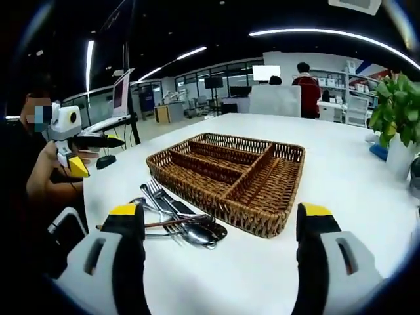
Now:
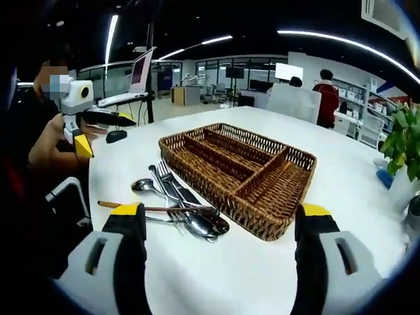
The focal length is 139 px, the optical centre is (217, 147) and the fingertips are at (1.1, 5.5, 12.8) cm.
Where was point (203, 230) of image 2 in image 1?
[201, 238]
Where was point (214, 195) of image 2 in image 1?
[206, 202]
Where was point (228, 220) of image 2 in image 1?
[225, 224]
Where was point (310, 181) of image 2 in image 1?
[301, 171]
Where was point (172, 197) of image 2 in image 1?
[166, 211]
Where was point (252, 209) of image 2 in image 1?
[245, 208]
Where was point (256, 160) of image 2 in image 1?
[244, 162]
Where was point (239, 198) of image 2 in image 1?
[230, 201]
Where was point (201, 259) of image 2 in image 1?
[202, 266]
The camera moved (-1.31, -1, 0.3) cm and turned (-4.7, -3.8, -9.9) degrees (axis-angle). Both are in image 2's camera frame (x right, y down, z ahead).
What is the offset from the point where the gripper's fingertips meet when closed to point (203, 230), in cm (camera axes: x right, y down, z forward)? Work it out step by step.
In image 1: (201, 238)
Lens distortion: too large to triangulate
Estimated depth: about 17.8 cm
Right of the camera: about -2.1 cm
Down from the camera: about 12.4 cm
From the fingertips = (right, down, depth) - fingertips = (-2.1, 12.4, 17.8) - (1.1, 5.5, 12.8) = (-3.2, 6.9, 5.0) cm
Is that point where the fingertips would close? no
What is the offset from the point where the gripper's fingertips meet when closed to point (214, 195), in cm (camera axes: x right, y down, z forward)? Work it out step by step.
In image 1: (206, 202)
Lens distortion: small
Corrected for the turn = (206, 202) rotated by (4.7, 3.8, 9.9) degrees = (207, 187)
Disparity in y = 187 - 195 = -8 px, too small to triangulate
Estimated depth: about 22.1 cm
Right of the camera: about -0.5 cm
Down from the camera: about 8.0 cm
From the fingertips = (right, down, depth) - fingertips = (-0.5, 8.0, 22.1) - (1.1, 5.5, 12.8) = (-1.6, 2.5, 9.3) cm
Is that point where the fingertips would close? no
